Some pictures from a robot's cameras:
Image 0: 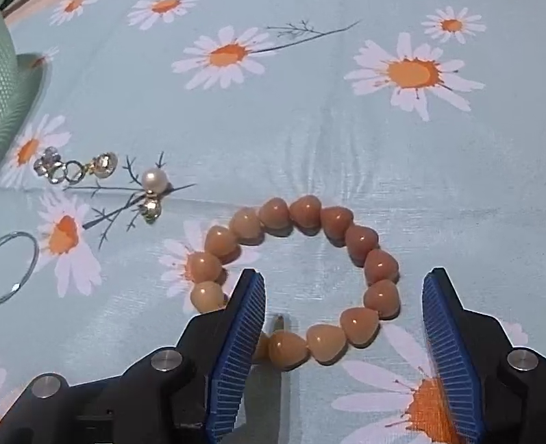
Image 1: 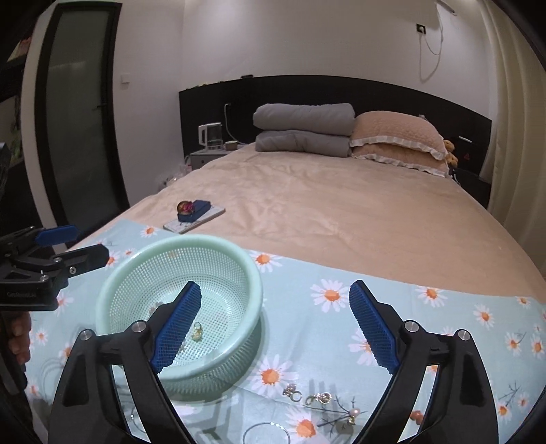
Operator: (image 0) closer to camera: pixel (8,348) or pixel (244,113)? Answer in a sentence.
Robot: Measured from the camera, the closer of pixel (8,348) and pixel (244,113) is pixel (8,348).
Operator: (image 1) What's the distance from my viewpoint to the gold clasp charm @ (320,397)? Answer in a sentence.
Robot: The gold clasp charm @ (320,397) is at a depth of 16.5 centimeters.
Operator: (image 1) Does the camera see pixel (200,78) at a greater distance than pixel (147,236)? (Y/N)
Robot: Y
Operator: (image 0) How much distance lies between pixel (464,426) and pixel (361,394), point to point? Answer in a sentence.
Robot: The distance of pixel (464,426) from pixel (361,394) is about 4.9 centimeters.
